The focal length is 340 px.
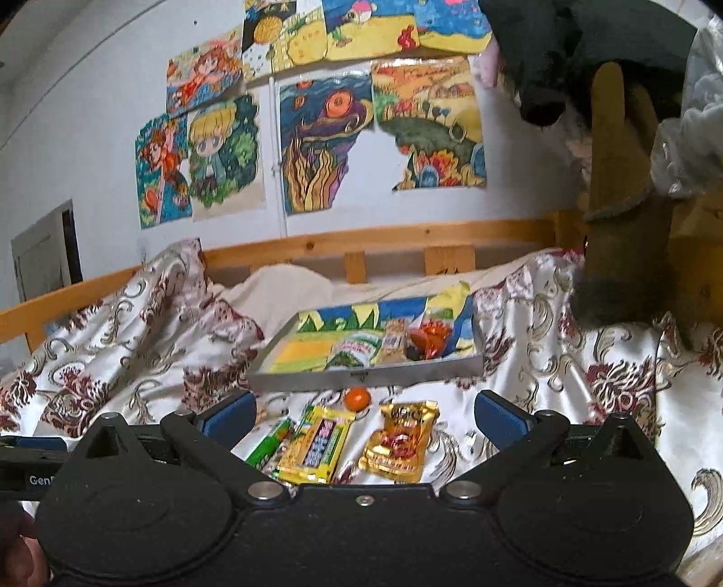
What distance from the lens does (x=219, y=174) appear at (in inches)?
33.77

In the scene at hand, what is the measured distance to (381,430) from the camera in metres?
0.34

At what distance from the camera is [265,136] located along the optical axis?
810 mm

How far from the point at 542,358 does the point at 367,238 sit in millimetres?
495

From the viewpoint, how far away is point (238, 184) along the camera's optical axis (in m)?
0.86

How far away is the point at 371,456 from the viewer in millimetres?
310

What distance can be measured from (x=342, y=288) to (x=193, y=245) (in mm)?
430

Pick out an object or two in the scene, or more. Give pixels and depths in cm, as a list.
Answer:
- green stick (271, 444): 34.0 cm
- yellow bar (316, 444): 32.3 cm

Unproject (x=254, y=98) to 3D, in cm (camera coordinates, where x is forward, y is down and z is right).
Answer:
(78.0, -60.6, -31.6)

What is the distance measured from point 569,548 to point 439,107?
2.928 ft

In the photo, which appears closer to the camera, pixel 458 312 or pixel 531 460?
pixel 531 460

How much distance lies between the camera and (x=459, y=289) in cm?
62.4

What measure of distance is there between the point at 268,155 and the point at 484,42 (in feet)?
2.20

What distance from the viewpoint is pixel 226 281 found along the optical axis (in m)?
0.88

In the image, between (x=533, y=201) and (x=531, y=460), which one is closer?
(x=531, y=460)

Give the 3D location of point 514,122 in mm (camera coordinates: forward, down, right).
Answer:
(697, -479, 375)

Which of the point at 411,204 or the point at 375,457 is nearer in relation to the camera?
the point at 375,457

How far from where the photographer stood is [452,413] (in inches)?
13.83
